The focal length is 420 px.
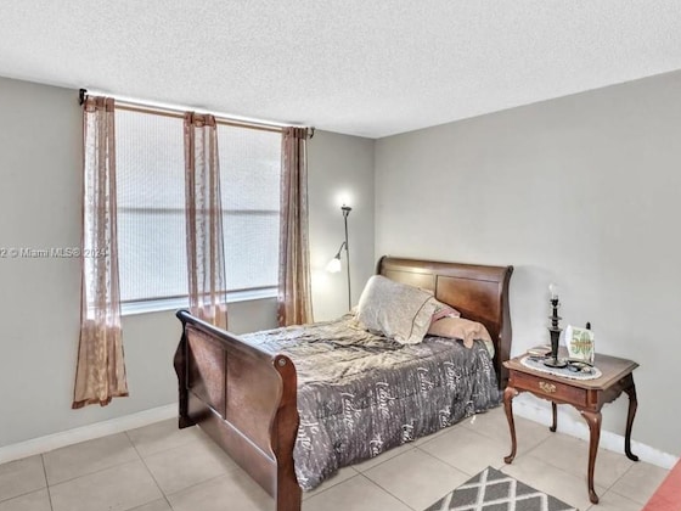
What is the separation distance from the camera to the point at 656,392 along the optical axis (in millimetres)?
2647

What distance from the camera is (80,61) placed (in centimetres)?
242

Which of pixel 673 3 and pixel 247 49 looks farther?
pixel 247 49

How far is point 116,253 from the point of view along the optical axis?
3.04m

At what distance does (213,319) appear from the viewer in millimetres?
3501

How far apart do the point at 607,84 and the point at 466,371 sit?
2.20 metres

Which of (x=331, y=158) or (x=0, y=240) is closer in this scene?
(x=0, y=240)

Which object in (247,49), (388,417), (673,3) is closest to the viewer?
(673,3)

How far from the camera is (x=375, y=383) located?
2633mm

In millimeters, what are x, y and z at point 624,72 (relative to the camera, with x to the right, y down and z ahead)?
(1734, -1117, 2564)

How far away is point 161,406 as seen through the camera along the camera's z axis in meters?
3.31

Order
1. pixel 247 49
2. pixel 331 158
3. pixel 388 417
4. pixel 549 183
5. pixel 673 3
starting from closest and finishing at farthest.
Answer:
pixel 673 3 < pixel 247 49 < pixel 388 417 < pixel 549 183 < pixel 331 158

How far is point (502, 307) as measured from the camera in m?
3.34

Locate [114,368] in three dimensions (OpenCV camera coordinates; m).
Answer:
(-1.64, 0.82, 3.07)

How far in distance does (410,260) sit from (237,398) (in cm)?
227

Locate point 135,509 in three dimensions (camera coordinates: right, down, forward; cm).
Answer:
(-109, 134, 225)

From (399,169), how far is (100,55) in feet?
9.23

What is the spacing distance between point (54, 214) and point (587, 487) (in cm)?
369

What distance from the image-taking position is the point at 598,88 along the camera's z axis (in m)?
2.85

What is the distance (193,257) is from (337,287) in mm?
1561

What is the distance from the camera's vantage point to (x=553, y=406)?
10.1 feet

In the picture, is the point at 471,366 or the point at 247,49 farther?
the point at 471,366

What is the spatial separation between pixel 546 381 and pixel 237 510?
1848 mm
